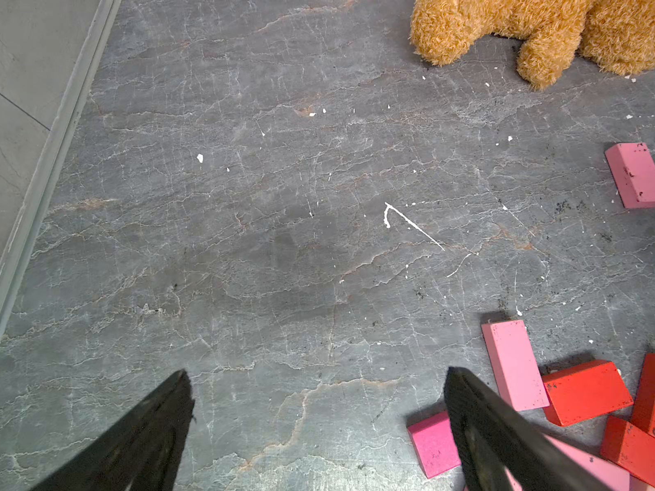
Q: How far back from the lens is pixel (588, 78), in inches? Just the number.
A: 12.2
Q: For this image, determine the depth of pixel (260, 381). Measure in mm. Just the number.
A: 228
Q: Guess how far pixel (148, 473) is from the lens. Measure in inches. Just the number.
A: 3.2
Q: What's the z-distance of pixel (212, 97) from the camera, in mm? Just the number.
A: 304
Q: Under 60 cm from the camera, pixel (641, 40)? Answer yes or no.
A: Yes.
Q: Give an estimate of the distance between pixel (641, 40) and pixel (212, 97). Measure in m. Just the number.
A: 0.450
